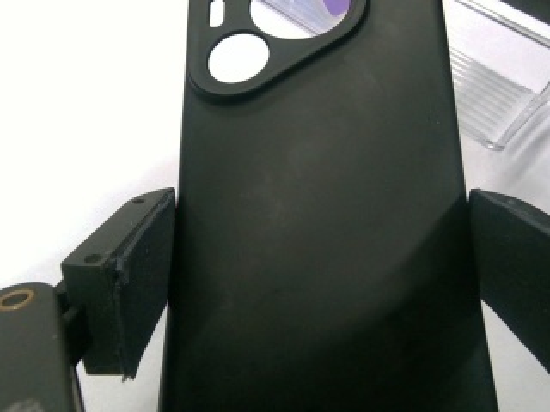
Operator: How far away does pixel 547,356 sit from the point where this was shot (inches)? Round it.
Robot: 3 in
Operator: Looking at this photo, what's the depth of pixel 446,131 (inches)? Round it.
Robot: 3 in
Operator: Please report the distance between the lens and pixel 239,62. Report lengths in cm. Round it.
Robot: 27 cm
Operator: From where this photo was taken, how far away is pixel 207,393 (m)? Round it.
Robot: 0.08 m
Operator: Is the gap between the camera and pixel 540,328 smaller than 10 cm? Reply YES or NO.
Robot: YES
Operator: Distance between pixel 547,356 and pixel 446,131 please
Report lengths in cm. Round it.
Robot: 5 cm
